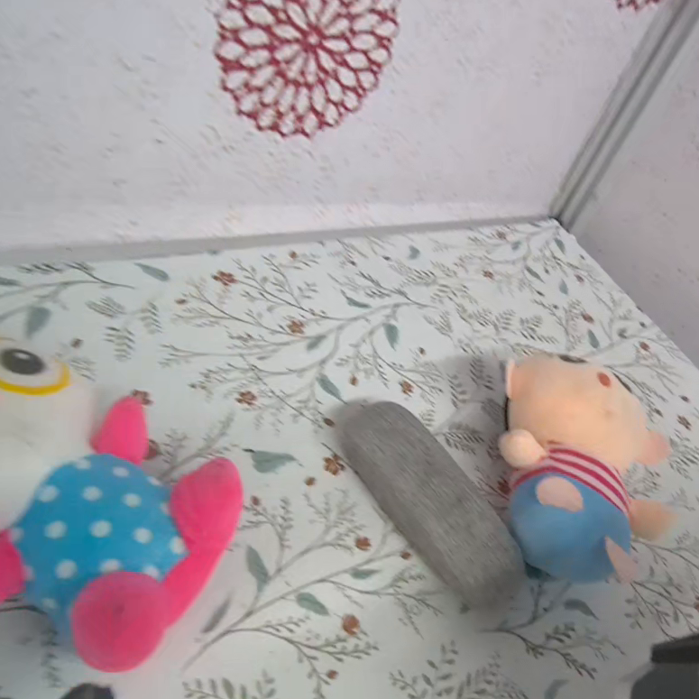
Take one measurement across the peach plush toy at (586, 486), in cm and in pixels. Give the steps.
True size ≈ 15.3 cm
Edge pixels: (581, 360), (590, 581)
Size in pixels = √((590 − 581)² + (581 − 360)²) = 221 px
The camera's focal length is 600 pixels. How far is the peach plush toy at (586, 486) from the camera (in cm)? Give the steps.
Distance = focal length × true size / size in pixels = 600 × 15.3 / 221 = 41.5 cm
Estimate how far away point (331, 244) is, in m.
0.586
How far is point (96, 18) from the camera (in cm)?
40.1
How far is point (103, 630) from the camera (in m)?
0.257
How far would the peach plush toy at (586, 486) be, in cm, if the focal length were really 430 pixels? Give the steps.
Distance = focal length × true size / size in pixels = 430 × 15.3 / 221 = 29.8 cm
